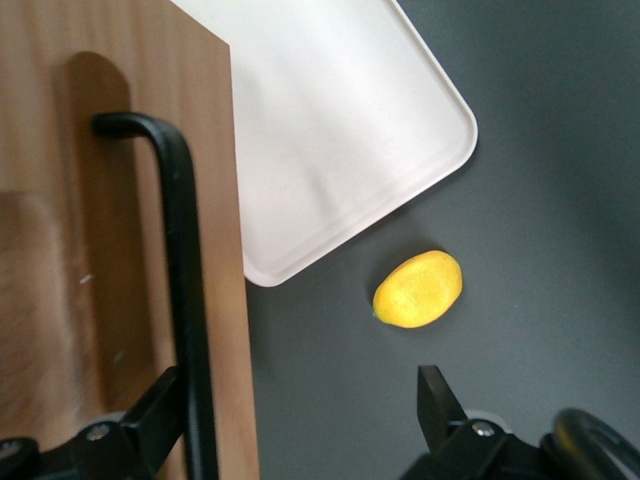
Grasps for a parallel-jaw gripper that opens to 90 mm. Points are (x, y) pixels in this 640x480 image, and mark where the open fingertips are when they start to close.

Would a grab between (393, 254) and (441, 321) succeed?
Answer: Yes

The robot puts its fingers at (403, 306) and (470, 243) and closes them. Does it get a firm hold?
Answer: No

